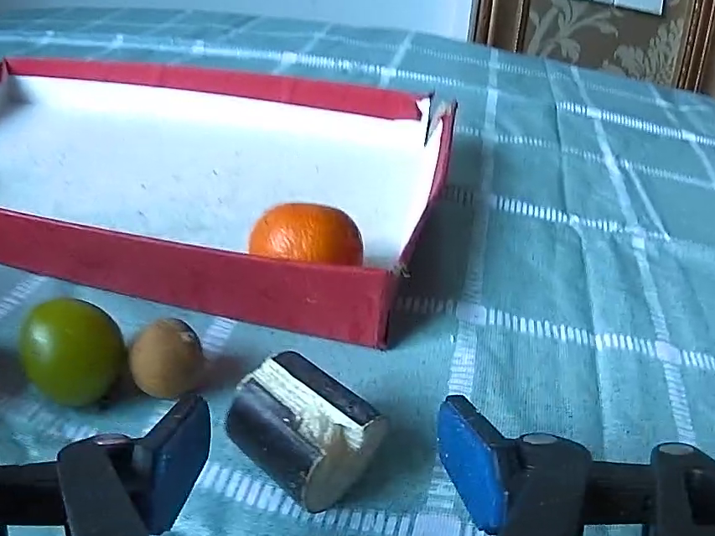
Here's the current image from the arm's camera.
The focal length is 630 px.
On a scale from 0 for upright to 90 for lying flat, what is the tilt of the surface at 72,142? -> 88 degrees
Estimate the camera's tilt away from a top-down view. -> 56 degrees
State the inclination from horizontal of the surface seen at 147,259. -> 83 degrees
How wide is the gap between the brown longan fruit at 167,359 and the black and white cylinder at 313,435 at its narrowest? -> 2.9 cm
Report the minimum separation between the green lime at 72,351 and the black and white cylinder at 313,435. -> 4.2 cm
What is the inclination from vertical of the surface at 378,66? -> 90 degrees
